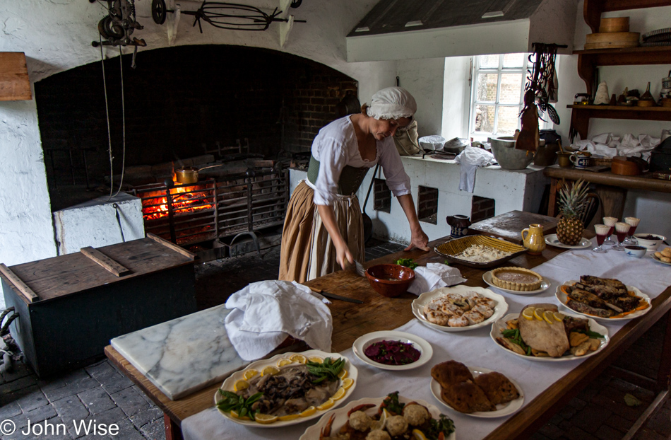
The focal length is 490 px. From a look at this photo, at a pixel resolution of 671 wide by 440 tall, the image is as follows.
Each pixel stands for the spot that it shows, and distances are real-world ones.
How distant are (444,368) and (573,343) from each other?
20.5 inches

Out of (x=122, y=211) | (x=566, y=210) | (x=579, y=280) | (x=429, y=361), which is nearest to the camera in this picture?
(x=429, y=361)

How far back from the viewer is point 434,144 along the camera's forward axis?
5551 mm

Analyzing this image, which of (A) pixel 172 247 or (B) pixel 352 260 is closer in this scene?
(B) pixel 352 260

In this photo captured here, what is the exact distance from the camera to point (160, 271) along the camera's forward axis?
333 centimetres

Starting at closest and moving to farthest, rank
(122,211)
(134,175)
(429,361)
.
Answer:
1. (429,361)
2. (122,211)
3. (134,175)

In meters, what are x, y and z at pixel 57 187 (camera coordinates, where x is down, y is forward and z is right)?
(-0.31, 4.75, -2.70)

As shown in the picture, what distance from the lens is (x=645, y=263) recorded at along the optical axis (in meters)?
2.48

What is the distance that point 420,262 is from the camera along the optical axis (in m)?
2.46

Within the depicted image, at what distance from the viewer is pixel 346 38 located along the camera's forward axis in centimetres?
530

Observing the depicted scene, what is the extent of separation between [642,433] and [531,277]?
3.77 ft

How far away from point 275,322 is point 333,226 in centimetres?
89

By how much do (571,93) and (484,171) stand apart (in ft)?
3.95

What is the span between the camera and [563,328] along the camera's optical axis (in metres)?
1.66

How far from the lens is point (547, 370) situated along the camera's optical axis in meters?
1.56

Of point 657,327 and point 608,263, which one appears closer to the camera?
point 608,263

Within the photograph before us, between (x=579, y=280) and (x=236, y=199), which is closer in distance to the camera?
(x=579, y=280)

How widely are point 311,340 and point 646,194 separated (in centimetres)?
413

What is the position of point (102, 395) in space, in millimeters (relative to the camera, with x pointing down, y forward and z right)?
(1035, 2881, -1372)

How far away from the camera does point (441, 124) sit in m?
5.71

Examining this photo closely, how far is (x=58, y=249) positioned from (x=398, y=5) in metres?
4.06

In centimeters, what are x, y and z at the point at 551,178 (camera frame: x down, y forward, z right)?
(-38, 455, 202)

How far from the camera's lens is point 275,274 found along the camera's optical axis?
15.3ft
